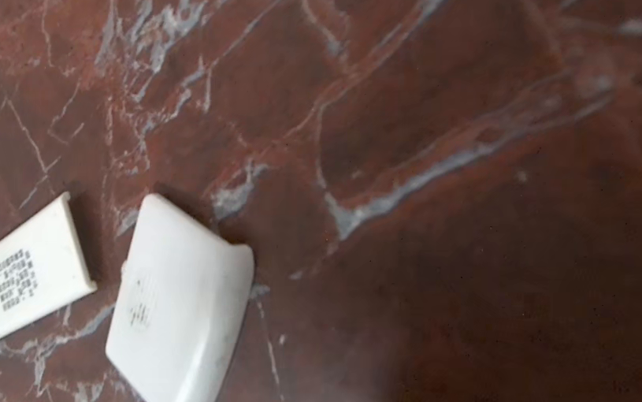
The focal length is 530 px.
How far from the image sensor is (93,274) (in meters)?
0.149

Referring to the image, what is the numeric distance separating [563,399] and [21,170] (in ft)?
0.513

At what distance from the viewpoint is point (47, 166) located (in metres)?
0.156

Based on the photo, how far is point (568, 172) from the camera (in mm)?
98

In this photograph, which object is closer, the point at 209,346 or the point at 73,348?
the point at 209,346

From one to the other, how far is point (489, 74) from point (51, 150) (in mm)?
125

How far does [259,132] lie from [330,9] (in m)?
0.029

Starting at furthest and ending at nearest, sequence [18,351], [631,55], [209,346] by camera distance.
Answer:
1. [18,351]
2. [209,346]
3. [631,55]

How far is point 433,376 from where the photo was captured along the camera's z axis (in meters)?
0.110

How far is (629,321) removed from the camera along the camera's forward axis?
97 mm

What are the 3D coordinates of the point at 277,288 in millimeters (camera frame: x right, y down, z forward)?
(-11, 18, 122)

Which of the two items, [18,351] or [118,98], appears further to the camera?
[18,351]

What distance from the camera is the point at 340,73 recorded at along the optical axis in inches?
4.39

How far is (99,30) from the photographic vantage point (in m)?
0.140

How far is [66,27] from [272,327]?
0.104 metres

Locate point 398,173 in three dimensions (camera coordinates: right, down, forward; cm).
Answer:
(1.3, -0.5, 10.9)

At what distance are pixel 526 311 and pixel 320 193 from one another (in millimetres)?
40

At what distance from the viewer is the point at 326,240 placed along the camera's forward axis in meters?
0.116

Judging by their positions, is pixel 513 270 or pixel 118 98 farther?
pixel 118 98

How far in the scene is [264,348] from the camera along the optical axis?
12.5cm

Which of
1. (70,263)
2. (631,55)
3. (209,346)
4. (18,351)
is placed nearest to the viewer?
(631,55)

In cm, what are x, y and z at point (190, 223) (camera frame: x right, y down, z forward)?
(-3.2, 0.5, 12.5)

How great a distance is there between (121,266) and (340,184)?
0.230 ft
